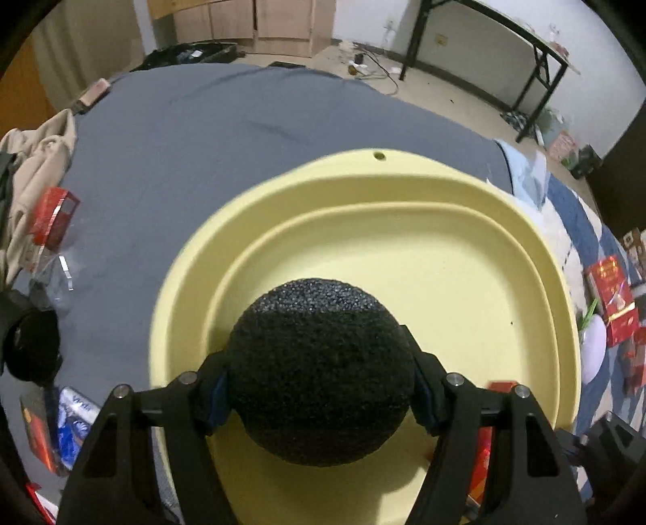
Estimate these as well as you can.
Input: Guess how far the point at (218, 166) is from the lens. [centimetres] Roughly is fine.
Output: The depth is 16cm.
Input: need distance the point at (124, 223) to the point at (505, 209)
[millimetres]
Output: The distance is about 269mm.
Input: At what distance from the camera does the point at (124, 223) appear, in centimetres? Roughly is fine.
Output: It's 14cm away.
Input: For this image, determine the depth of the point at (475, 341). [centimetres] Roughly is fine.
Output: Close to 13cm.
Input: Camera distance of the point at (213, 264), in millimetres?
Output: Roughly 120mm.
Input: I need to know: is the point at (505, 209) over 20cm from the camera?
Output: nope
